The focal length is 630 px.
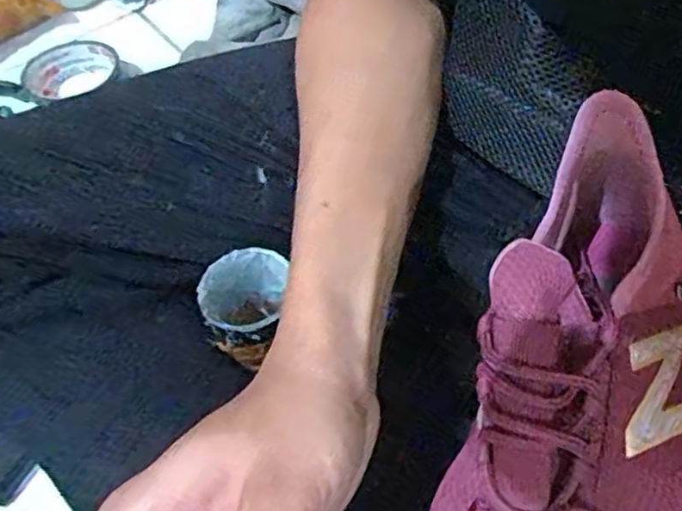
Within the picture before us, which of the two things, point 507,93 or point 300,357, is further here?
point 507,93

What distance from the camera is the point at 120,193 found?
0.38m

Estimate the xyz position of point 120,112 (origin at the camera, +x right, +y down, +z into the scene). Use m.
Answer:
(-0.130, -0.091, 0.406)

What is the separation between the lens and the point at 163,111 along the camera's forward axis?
40.7 cm

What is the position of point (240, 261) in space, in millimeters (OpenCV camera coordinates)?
(-55, 1, 386)

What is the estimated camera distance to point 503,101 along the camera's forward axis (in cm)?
34.0

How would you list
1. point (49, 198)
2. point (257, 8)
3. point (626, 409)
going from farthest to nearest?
point (257, 8) > point (49, 198) > point (626, 409)

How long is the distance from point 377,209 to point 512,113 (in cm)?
10.9

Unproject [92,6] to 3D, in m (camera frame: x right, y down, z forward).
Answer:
(-0.279, -0.292, 0.753)

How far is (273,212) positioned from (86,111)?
13.5cm

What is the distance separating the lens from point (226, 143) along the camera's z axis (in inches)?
15.36

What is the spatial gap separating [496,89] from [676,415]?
0.20 meters

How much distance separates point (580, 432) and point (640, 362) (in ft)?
0.12

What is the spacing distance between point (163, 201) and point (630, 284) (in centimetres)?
26.3

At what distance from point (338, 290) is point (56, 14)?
0.62 meters

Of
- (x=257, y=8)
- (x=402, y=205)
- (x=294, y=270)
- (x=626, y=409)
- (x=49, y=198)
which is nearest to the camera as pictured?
(x=626, y=409)

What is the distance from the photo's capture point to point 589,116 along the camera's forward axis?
0.787 ft

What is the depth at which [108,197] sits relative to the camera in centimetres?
37.7

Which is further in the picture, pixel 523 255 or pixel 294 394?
pixel 294 394

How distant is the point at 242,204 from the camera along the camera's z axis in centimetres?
37.7

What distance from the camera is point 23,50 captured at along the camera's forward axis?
703mm

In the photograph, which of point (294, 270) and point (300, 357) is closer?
point (300, 357)

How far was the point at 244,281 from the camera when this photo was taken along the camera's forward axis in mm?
401
